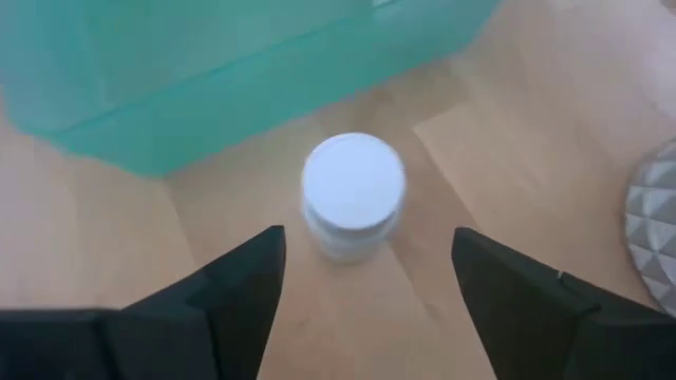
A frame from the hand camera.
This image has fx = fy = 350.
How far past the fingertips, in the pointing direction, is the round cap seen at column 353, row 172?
1.5 centimetres
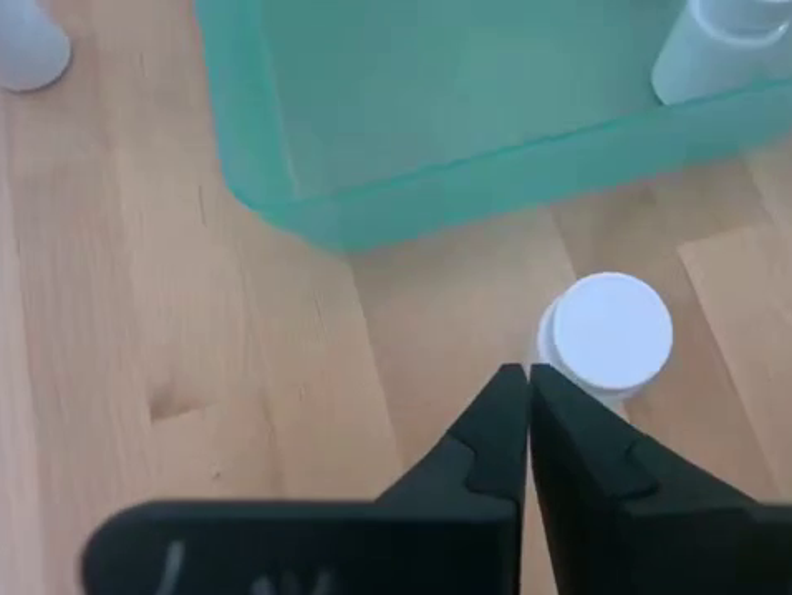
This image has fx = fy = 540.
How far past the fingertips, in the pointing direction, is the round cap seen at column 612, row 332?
4.7 centimetres
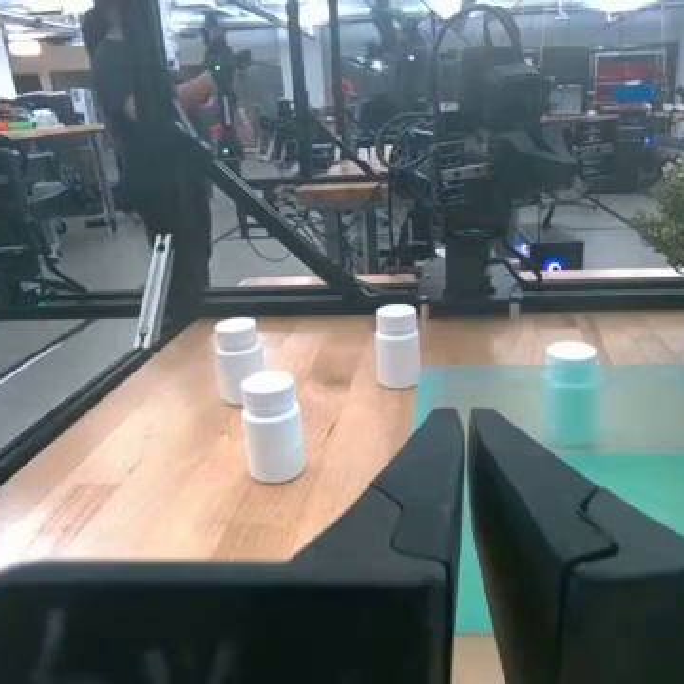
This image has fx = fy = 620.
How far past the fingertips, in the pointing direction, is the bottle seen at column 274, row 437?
27.3 centimetres
